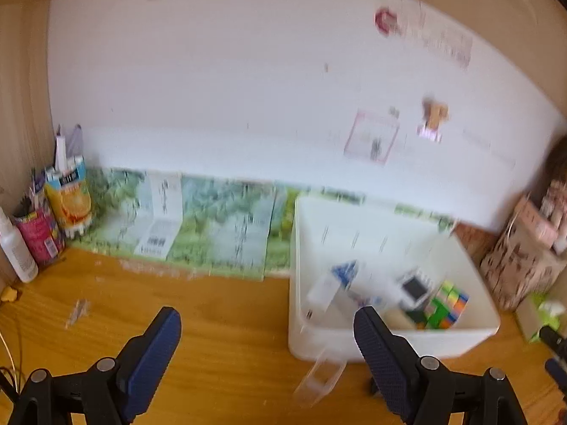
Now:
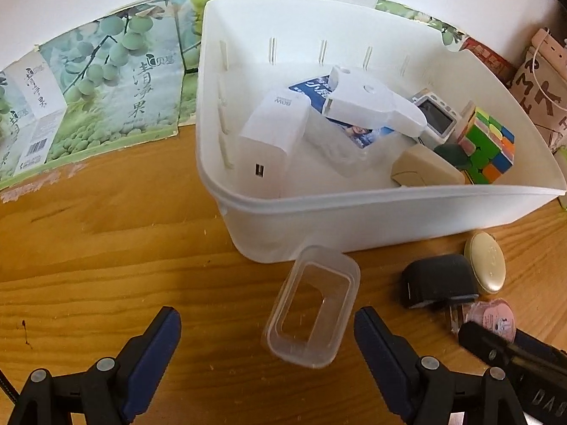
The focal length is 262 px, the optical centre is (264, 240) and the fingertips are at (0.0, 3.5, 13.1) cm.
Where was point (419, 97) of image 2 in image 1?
[410, 274]
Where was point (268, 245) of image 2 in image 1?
[307, 349]
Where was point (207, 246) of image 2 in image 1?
[273, 345]
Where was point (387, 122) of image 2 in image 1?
[379, 296]
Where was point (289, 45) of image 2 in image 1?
[335, 231]
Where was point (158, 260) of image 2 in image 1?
[245, 345]
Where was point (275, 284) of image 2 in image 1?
[304, 370]
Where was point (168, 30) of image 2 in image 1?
[268, 205]
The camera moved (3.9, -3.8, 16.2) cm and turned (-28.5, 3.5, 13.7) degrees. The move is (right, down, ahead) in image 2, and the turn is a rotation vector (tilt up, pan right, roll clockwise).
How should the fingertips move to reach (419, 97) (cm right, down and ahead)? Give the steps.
Match in image 1: (410, 274)
Lens distortion: too large to triangulate
Depth by eye ≈ 20.9 cm
Right of the camera ≈ 16.2 cm
Down from the camera ≈ -15.1 cm
From the fingertips = (right, down, depth) - fingertips = (16.2, -15.1, 20.9) - (0.0, 3.5, 13.1) = (16.2, -18.6, 7.8) cm
Is that point where the fingertips would close? no
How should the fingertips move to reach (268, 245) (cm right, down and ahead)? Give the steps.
Match in image 1: (307, 349)
Lens distortion: too large to triangulate
Depth by eye ≈ 12.6 cm
Right of the camera = (x - centre x) × depth / focal length = (268 - 264) × 12.6 / 262 = 0.2 cm
Down from the camera = (y - centre y) × depth / focal length = (245 - 240) × 12.6 / 262 = 0.2 cm
From the fingertips = (right, down, depth) - fingertips = (0.2, 0.2, 12.6) - (0.0, 3.5, 13.1) = (0.2, -3.3, -0.5) cm
Is that point where the fingertips would close? no
